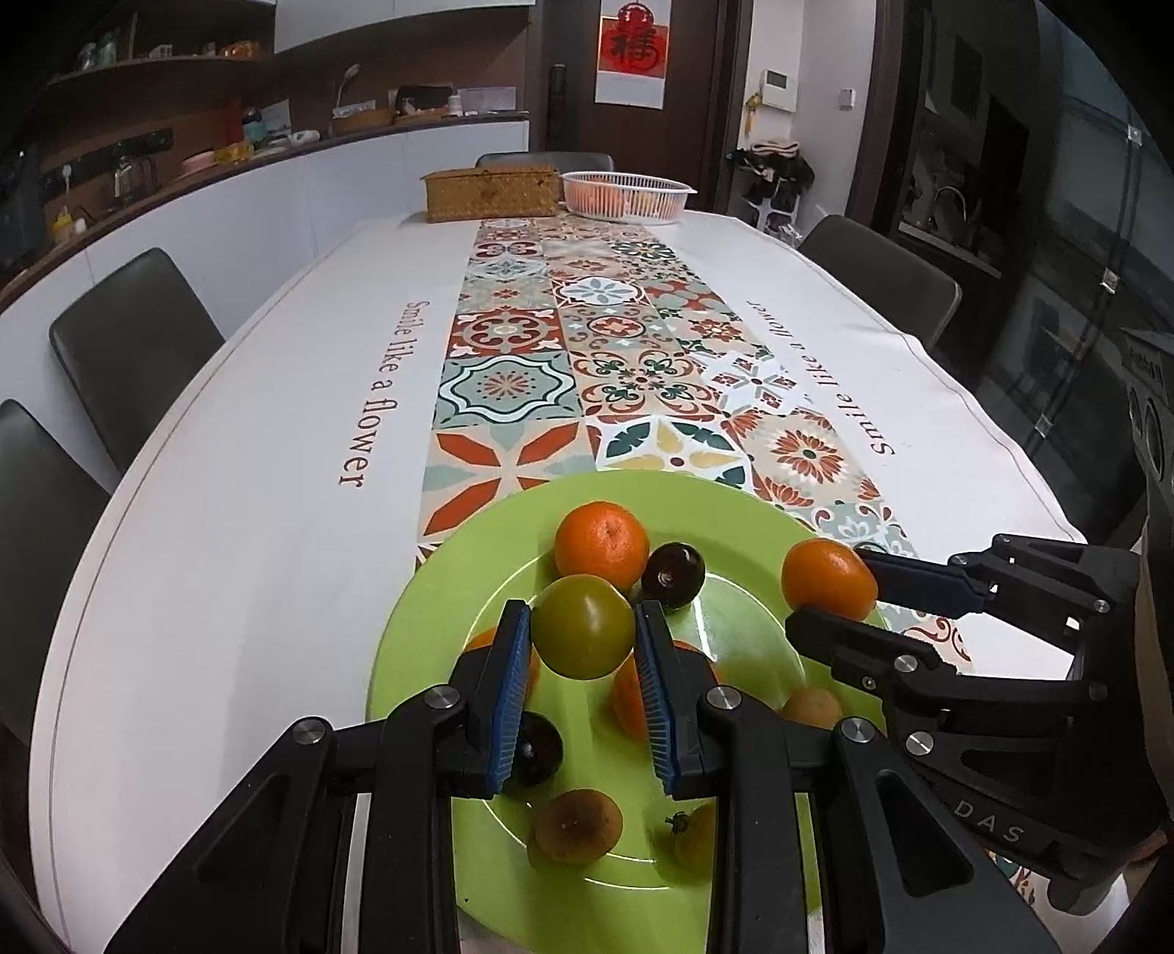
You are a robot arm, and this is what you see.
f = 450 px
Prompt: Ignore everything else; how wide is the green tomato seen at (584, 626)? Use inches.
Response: 1.0

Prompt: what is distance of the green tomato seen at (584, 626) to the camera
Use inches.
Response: 4.3

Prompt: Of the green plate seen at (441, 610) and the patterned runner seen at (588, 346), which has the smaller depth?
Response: green plate

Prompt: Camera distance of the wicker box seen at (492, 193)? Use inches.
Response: 26.7

